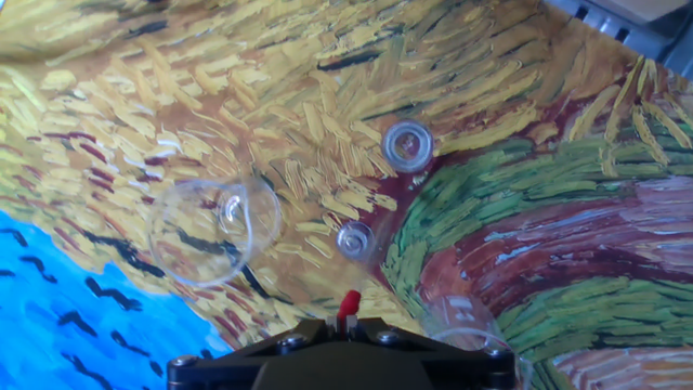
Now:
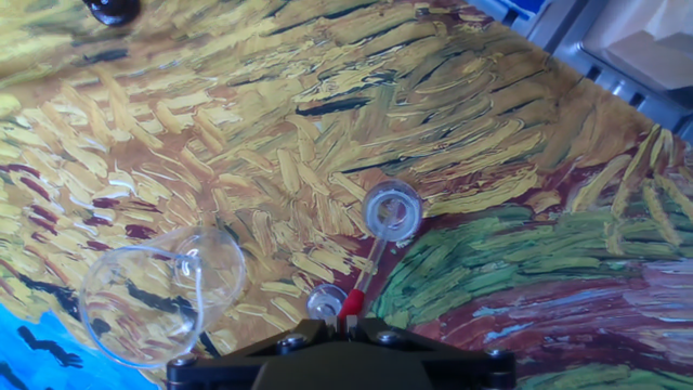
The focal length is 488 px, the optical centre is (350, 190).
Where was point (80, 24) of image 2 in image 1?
[124, 2]
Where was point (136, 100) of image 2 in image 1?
[177, 66]
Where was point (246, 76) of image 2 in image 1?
[271, 38]
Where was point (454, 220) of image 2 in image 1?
[463, 156]
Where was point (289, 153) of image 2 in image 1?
[313, 105]
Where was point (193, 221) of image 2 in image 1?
[233, 172]
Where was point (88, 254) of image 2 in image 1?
[142, 208]
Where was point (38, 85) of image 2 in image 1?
[90, 59]
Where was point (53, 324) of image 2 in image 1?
[115, 273]
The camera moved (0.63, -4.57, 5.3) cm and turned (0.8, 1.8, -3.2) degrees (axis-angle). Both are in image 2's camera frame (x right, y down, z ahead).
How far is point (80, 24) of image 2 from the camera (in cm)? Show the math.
Match in image 1: (124, 2)
Lens distortion: small
With the camera's turn undone = (124, 2) rotated by (-0.8, -1.8, 3.2) degrees = (117, -6)
Shift in x = 117 − 80 = 37 px
Pixels from centre = 117 − 350 = -233 px
Depth = (focal length × move right − pixels from centre × move ahead) / shift = (488 × 0.63 − (-233) × 5.3) / 37 = (307.44 − (-1234.9)) / 37 = 1542.34 / 37 = 41.7 cm
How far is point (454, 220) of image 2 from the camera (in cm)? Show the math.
Match in image 1: (463, 156)
Lens distortion: small
With the camera's turn undone = (463, 156) rotated by (-0.8, -1.8, 3.2) degrees = (448, 169)
Shift in y = 169 − 220 = -51 px
Pixels from centre = 169 − 190 = -21 px
Depth = (focal length × move down − pixels from centre × move ahead) / shift = (488 × (-4.57) − (-21) × 5.3) / (-51) = (-2230.16 − (-111.3)) / (-51) = -2118.86 / (-51) = 41.5 cm
